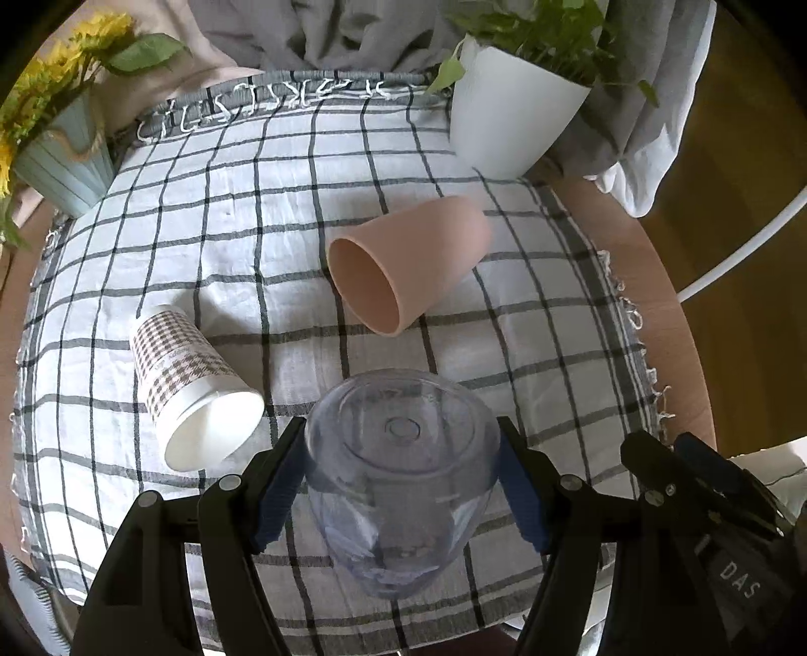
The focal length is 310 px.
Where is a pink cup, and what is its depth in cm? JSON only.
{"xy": [393, 265], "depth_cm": 16.6}
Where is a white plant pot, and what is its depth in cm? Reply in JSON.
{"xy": [511, 110], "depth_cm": 22.3}
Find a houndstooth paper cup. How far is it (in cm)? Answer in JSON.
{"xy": [183, 386], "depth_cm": 12.9}
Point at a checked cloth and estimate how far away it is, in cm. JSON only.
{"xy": [217, 219], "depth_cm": 24.1}
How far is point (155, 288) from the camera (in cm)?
20.8
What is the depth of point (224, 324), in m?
0.208
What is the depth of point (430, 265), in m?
0.184
